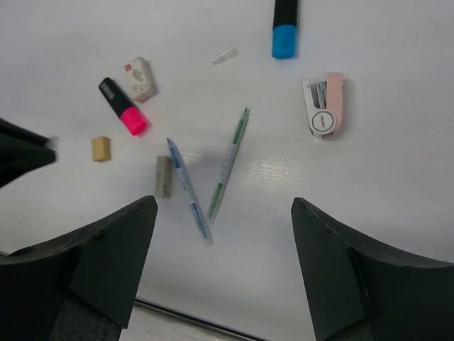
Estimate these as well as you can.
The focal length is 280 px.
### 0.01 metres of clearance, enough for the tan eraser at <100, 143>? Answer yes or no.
no

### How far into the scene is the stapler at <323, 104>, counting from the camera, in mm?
280

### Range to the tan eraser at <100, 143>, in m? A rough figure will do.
0.39

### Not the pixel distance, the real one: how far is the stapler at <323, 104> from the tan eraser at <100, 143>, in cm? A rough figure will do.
30

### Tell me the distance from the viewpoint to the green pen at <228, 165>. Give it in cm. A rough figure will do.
33

